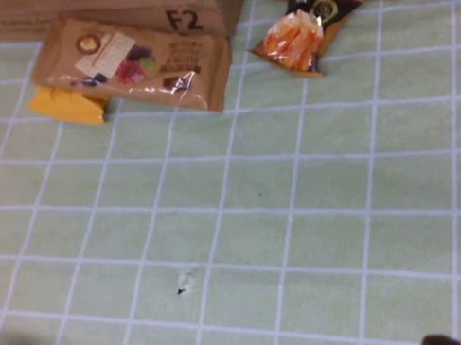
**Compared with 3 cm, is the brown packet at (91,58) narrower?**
no

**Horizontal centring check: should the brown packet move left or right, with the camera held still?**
right

